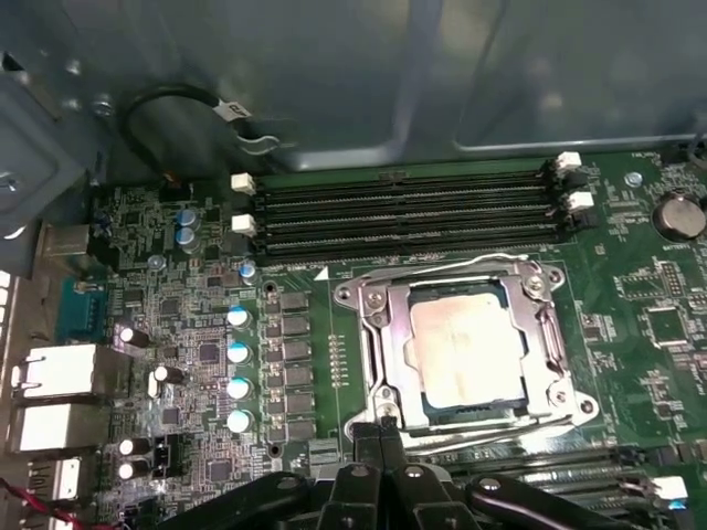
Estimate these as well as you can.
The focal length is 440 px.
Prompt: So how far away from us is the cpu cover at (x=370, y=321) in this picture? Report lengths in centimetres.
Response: 18.4cm

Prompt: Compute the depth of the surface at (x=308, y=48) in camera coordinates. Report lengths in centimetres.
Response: 14.8cm

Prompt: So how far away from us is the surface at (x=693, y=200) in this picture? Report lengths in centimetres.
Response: 20.3cm

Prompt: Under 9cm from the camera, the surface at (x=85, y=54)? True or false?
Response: false

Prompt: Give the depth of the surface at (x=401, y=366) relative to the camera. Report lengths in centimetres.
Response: 17.5cm

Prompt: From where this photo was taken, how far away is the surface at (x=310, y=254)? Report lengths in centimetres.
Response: 19.3cm

